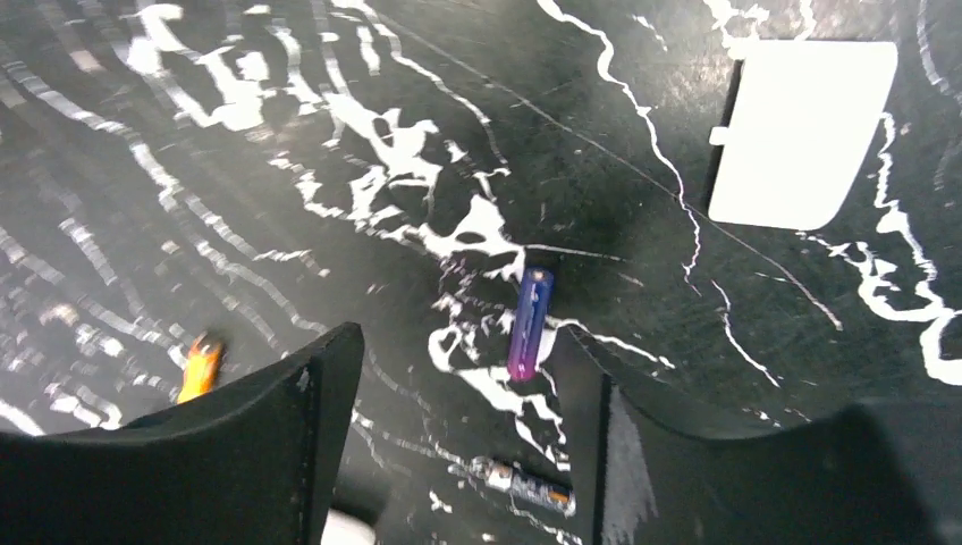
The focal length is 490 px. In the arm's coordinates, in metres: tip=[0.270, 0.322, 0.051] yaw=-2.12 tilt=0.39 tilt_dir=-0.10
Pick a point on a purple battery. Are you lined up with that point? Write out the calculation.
Purple battery: at (536, 281)
Going straight down, the gripper lands at: (472, 287)
Offset right in the picture ~ 0.023 m
Offset up in the picture ~ 0.007 m
Picture right, in the arm's axes = (cos(yaw), sin(yaw)) = (cos(-2.12), sin(-2.12)) = (-0.522, -0.853)
Picture up, in the arm's axes = (-sin(yaw), cos(yaw)) = (0.853, -0.522)
Move = offset right * picture right + offset up * picture up = 0.023 * (-0.522, -0.853) + 0.007 * (0.853, -0.522) = (-0.006, -0.023) m
New position = tip + move = (0.270, 0.322) + (-0.006, -0.023) = (0.264, 0.299) m
Distance to move = sqrt((-0.006)**2 + (-0.023)**2) = 0.024 m
Lined up (within 0.02 m)? 0.024 >= 0.02, so no
